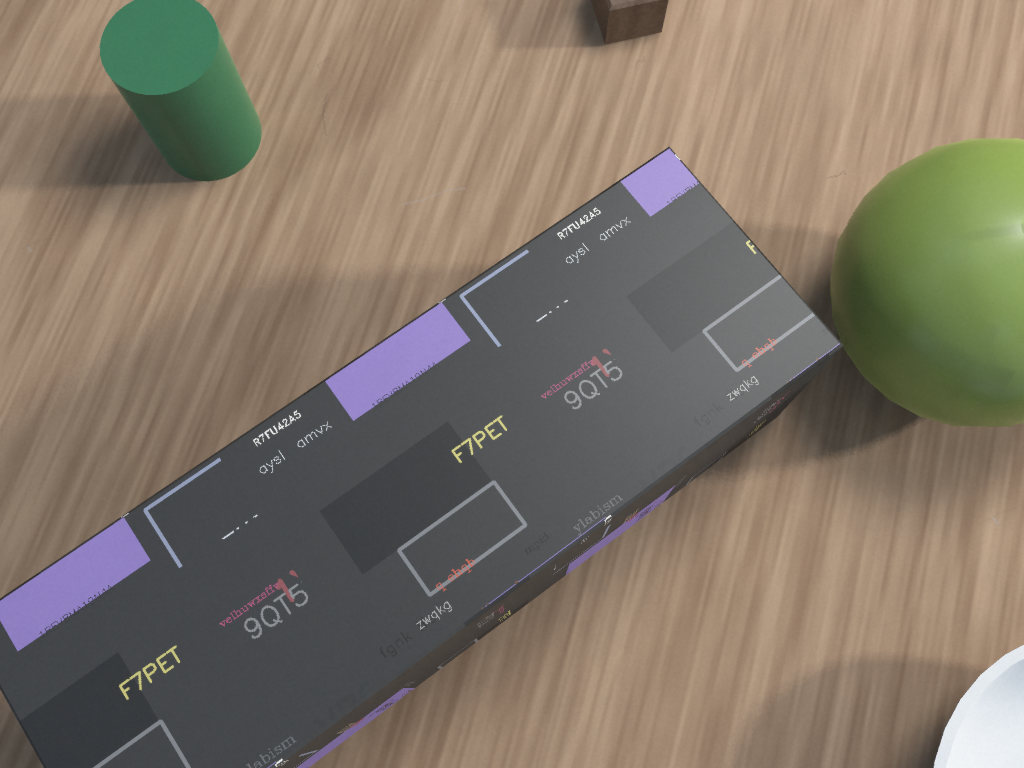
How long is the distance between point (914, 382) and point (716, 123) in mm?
121

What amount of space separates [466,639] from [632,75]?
0.660 ft

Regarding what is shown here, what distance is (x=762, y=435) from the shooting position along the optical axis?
1.036 feet

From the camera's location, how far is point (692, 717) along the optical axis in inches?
11.49

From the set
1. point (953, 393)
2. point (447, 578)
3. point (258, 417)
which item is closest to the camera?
point (447, 578)

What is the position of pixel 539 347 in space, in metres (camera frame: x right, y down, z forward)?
(0.007, -0.009, 0.250)

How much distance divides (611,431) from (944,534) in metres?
0.128

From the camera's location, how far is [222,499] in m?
0.240

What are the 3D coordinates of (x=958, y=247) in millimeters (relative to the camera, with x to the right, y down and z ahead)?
(112, -34, 257)

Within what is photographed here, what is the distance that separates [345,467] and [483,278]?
0.058 metres

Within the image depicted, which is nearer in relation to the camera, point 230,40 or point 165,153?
point 165,153

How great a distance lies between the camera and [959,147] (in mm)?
275

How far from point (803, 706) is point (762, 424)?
8.2cm

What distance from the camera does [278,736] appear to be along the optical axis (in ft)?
0.737

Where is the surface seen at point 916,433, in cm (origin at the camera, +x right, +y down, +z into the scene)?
(12.5, 1.5, 31.5)

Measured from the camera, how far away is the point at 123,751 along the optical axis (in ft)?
0.735

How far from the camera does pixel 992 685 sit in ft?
0.897

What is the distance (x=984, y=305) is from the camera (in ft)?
0.833

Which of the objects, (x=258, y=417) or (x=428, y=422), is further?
(x=258, y=417)

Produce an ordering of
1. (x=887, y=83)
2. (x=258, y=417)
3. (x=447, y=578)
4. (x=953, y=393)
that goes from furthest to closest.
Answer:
(x=887, y=83) → (x=258, y=417) → (x=953, y=393) → (x=447, y=578)

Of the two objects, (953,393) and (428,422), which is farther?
(953,393)

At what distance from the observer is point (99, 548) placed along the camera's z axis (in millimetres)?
237

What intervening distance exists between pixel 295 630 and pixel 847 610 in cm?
16.3
